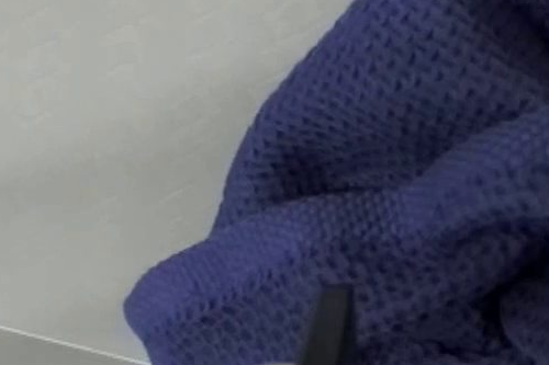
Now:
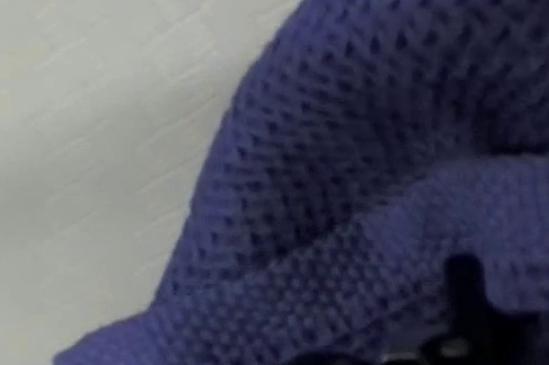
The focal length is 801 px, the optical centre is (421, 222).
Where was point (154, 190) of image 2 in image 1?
[173, 172]
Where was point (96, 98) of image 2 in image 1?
[133, 108]
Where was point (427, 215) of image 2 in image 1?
[366, 184]
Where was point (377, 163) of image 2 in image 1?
[332, 151]
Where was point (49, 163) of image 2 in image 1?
[97, 154]
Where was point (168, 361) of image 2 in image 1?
[193, 286]
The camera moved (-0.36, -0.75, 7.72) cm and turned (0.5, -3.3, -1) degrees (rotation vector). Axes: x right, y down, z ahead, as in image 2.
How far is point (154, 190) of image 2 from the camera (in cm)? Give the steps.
Same point in image 1: (173, 172)
Lens distortion: small
With the camera's turn undone = (173, 172) rotated by (-0.5, 3.3, 1) degrees = (224, 176)
Shift in x = 224 − 154 = 70 px
Pixels from centre = 224 − 421 = -197 px
Depth = (focal length × move right − pixels from centre × move ahead) ÷ shift = (801 × (-0.36) − (-197) × 7.72) ÷ 70 = (-288.36 − (-1520.84)) ÷ 70 = 1232.48 ÷ 70 = 17.6 cm
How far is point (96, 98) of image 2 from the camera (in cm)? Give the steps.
Same point in image 1: (133, 108)
Lens distortion: small
With the camera's turn undone = (133, 108) rotated by (-0.5, 3.3, 1) degrees = (186, 113)
Shift in x = 186 − 96 = 90 px
Pixels from centre = 186 − 421 = -235 px
Depth = (focal length × move right − pixels from centre × move ahead) ÷ shift = (801 × (-0.36) − (-235) × 7.72) ÷ 90 = (-288.36 − (-1814.2)) ÷ 90 = 1525.84 ÷ 90 = 17.0 cm
